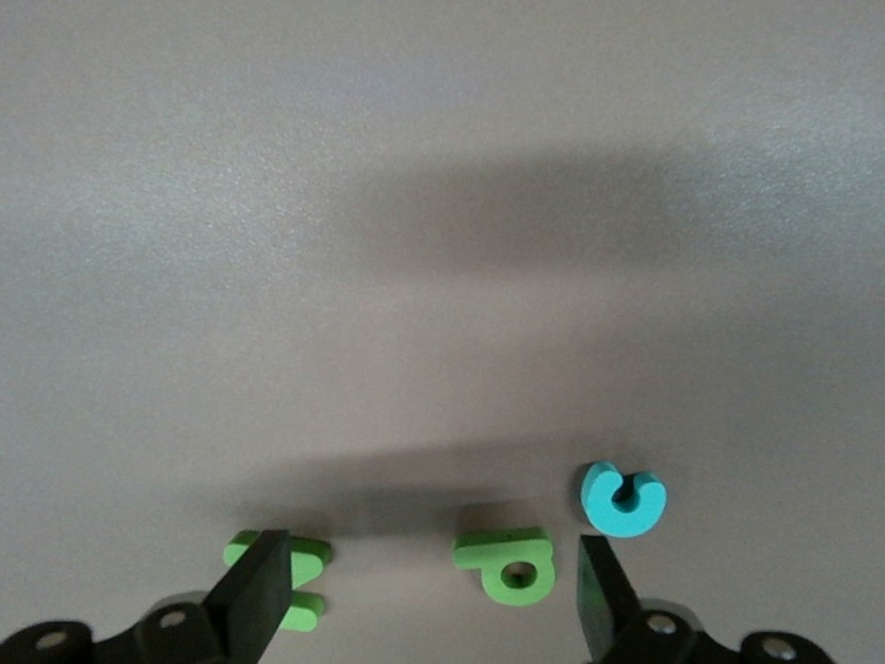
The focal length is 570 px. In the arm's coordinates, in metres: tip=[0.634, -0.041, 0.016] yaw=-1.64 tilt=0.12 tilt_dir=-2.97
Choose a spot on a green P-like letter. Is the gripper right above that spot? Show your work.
Green P-like letter: at (512, 558)
Spot straight below the gripper: (436, 531)
Offset right in the picture ≈ 0.024 m
Offset up in the picture ≈ -0.006 m
Picture right, in the arm's axes = (cos(yaw), sin(yaw)) = (cos(-1.64), sin(-1.64)) = (-0.069, -0.998)
Picture up, in the arm's axes = (-sin(yaw), cos(yaw)) = (0.998, -0.069)
Move = offset right * picture right + offset up * picture up = 0.024 * (-0.069, -0.998) + (-0.006) * (0.998, -0.069) = (-0.008, -0.024) m
New position = tip + move = (0.634, -0.041) + (-0.008, -0.024) = (0.626, -0.065) m
Distance to move = sqrt((-0.008)^2 + (-0.024)^2) = 0.025 m
Lined up (within 0.02 m)? 0.025 >= 0.02, so no
